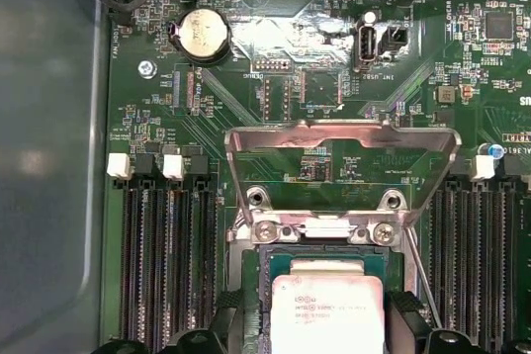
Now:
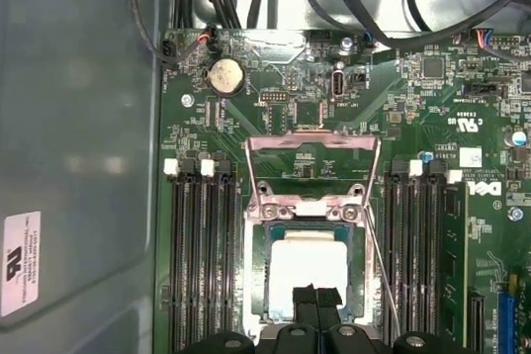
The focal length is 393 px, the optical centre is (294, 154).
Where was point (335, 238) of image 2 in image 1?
[365, 271]
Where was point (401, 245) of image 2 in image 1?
[456, 279]
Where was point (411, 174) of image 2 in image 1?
[477, 177]
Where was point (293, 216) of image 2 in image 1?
[300, 237]
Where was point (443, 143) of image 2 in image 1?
[514, 133]
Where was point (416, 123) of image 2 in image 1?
[476, 103]
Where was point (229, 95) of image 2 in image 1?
[208, 62]
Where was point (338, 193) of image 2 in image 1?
[366, 204]
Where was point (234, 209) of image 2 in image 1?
[215, 227]
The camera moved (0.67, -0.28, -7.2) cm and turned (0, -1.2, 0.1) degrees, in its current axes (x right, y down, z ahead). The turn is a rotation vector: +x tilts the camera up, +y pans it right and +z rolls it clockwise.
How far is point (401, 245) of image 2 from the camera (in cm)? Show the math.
In image 1: (456, 279)
Lens distortion: small
Without the rotation = (456, 279) rotated by (0, 1.2, -0.1) degrees = (466, 280)
Parallax in x = 466 - 401 = 65 px
Pixels from centre = 466 - 294 = 172 px
Depth = (focal length * move right - pixels from centre * move ahead) / parallax = (393 * 0.67 - 172 * (-7.2)) / 65 = (263.31 - (-1238.4)) / 65 = 1501.71 / 65 = 23.1 cm
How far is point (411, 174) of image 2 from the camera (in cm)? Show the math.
In image 1: (477, 177)
Lens distortion: small
Without the rotation = (477, 177) rotated by (0, 1.2, -0.1) degrees = (487, 177)
Parallax in x = 487 - 411 = 76 px
Pixels from centre = 487 - 294 = 193 px
Depth = (focal length * move right - pixels from centre * move ahead) / parallax = (393 * 0.67 - 193 * (-7.2)) / 76 = (263.31 - (-1389.6)) / 76 = 1652.91 / 76 = 21.7 cm
